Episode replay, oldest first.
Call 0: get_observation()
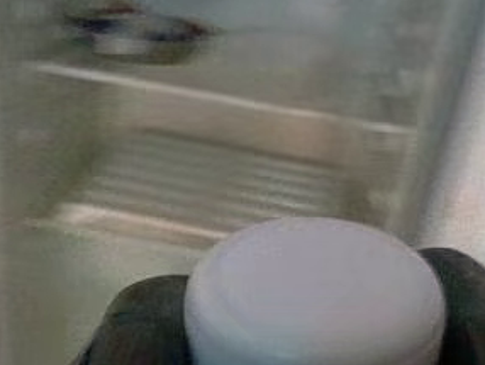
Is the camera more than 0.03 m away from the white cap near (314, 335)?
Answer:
yes
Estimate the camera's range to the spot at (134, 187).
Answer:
The camera is 0.817 m from the spot at (134, 187).
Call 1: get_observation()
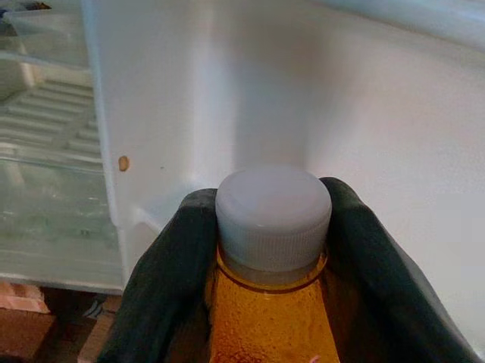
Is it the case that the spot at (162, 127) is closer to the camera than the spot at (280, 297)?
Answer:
no
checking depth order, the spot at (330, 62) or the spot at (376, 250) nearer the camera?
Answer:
I'd say the spot at (376, 250).
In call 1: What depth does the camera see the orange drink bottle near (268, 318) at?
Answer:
Roughly 0.075 m.
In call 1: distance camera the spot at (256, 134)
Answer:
The spot at (256, 134) sits about 0.219 m away.
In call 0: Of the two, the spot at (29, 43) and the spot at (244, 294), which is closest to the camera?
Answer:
Looks like the spot at (244, 294).
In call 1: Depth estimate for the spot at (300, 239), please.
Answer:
Roughly 0.066 m.
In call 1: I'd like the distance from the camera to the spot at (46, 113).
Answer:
Somewhere near 0.560 m.
